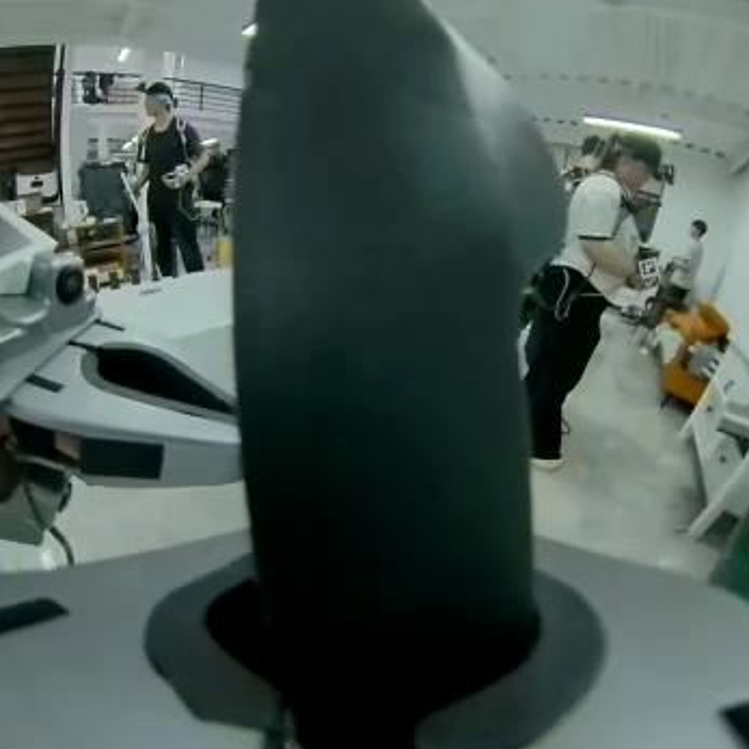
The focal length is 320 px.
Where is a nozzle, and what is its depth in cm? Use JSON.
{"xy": [383, 374], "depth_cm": 6.1}
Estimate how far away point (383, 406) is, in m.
0.061
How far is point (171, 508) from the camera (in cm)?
101.5
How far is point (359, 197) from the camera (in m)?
0.061
